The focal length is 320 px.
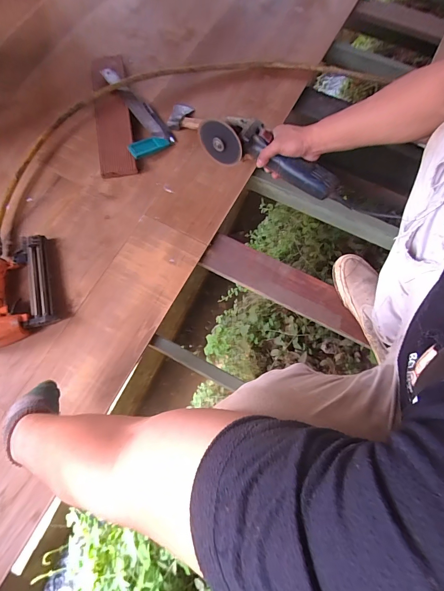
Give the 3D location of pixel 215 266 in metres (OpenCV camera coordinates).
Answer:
(-0.016, -0.066, 0.726)

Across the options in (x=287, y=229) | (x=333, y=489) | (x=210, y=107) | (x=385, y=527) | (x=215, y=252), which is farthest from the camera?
(x=287, y=229)

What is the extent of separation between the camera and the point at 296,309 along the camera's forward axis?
2.277ft

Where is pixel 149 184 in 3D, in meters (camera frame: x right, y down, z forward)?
(-0.176, -0.270, 0.774)

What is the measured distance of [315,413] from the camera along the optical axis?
27.0 centimetres

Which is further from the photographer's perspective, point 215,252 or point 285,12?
point 285,12

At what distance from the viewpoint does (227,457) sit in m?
0.18

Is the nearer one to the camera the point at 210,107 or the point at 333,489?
the point at 333,489

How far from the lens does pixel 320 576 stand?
0.13 meters

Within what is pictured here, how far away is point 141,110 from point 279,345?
1.31 metres

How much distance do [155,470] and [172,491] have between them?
0.02 m

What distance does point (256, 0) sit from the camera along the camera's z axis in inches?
37.97

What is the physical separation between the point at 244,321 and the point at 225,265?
125.4cm

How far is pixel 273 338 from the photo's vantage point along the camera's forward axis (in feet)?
5.88

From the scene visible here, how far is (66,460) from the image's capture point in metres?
0.26

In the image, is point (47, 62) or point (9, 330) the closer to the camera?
point (9, 330)

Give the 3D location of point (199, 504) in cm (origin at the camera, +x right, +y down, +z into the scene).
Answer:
(-1.2, 11.7, 17.8)

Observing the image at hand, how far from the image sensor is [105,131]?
77.8cm

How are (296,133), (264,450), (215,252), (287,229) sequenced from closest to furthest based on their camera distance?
(264,450) → (296,133) → (215,252) → (287,229)

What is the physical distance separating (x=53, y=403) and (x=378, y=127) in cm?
64.0

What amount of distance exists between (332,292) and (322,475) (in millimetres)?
592

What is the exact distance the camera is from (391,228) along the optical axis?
2.385 feet

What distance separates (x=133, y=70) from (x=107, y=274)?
0.63 metres
